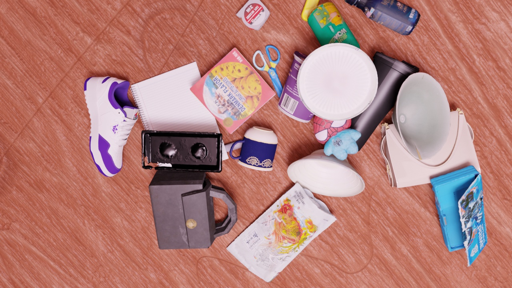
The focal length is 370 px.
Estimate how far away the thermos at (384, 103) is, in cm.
81.2
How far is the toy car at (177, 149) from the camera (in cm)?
86.2
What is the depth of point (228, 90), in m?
0.84
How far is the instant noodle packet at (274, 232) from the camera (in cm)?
92.1
